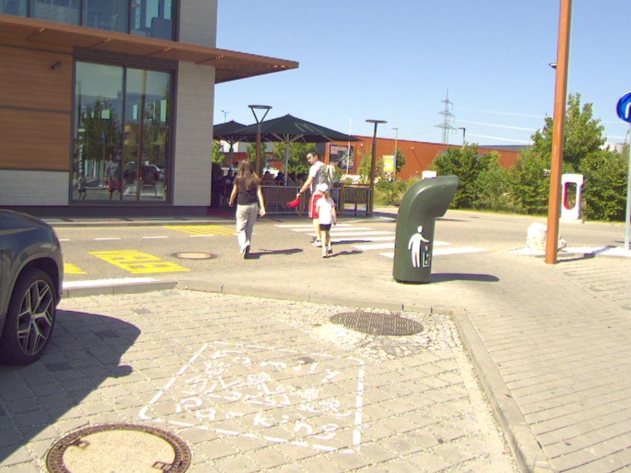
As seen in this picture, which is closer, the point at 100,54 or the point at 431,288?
the point at 431,288

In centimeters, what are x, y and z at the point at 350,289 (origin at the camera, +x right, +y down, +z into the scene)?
(36, 57, 708)

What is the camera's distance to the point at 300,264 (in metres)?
8.72

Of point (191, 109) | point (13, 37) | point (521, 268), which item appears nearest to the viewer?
point (521, 268)

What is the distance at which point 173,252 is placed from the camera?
31.7ft

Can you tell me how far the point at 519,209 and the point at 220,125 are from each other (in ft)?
48.0

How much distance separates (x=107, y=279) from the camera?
677cm

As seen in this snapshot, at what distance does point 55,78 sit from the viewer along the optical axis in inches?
519

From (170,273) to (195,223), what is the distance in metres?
6.41

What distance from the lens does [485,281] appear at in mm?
8524

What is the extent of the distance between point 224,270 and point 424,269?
9.66 feet

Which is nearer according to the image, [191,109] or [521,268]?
[521,268]

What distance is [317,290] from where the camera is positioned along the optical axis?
6.92 metres

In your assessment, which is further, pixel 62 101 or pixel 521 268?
pixel 62 101

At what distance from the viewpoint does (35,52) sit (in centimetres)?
1276

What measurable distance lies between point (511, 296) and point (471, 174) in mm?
25571

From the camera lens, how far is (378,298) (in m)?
6.72

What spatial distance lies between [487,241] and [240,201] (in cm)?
569

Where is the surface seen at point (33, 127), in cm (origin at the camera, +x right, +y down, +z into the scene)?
(-640, -234, 1297)

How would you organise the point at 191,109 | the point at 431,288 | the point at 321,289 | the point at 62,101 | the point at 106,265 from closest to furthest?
1. the point at 321,289
2. the point at 431,288
3. the point at 106,265
4. the point at 62,101
5. the point at 191,109

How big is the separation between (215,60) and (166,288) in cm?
1027

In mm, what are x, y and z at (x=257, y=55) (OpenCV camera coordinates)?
(-1451, -4323, 14862)

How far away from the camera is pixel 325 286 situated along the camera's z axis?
23.8ft
